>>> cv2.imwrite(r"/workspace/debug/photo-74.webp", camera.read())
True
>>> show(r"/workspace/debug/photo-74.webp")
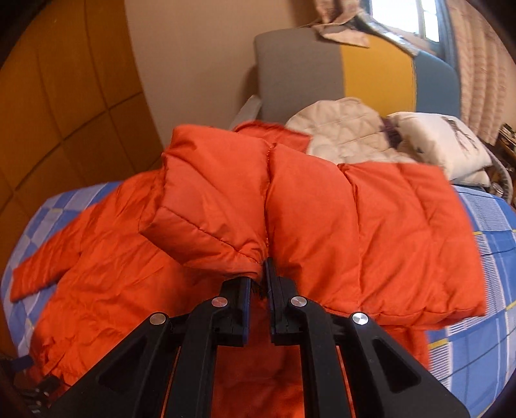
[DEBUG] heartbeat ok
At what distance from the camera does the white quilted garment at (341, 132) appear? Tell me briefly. 62.5 cm or so.
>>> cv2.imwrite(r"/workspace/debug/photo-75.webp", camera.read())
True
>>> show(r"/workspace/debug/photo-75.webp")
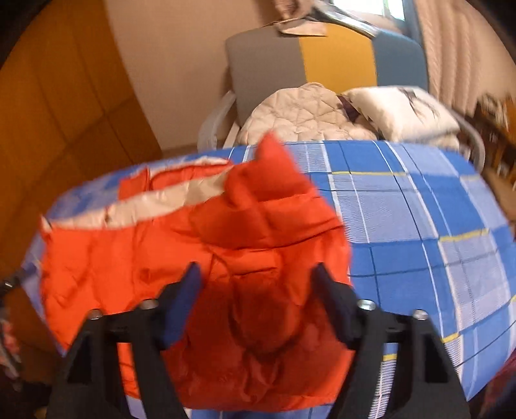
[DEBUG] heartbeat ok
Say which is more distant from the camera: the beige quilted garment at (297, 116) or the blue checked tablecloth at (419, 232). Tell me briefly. The beige quilted garment, I'd say.
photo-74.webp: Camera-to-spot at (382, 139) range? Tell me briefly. Estimated at 61.9 cm.
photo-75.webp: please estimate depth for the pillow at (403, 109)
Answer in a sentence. The pillow at (403, 109) sits about 51.1 cm away.
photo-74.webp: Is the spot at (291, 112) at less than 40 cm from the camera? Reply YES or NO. NO.
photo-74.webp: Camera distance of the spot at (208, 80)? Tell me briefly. 103.6 cm from the camera.
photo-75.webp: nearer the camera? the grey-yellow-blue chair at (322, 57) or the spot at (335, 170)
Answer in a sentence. It's the spot at (335, 170).
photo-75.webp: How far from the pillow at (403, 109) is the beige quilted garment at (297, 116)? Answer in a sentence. It comes to 44.5 cm.
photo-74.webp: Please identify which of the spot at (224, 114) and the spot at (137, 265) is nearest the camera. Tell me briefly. The spot at (137, 265), I think.
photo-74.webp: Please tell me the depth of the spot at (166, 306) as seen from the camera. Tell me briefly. 16.4 cm, roughly.
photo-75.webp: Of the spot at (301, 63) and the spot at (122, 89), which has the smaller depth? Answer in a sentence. I'd say the spot at (301, 63).
